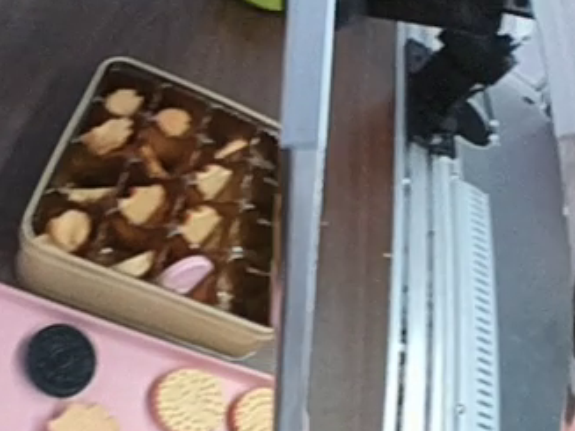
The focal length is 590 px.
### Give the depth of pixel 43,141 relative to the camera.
Approx. 43 centimetres.

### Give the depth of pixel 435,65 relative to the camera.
Approx. 68 centimetres.

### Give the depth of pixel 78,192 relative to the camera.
Approx. 38 centimetres.

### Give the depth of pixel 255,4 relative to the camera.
Approx. 64 centimetres.

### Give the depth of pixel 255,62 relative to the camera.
Approx. 60 centimetres.

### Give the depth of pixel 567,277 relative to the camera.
Approx. 67 centimetres.

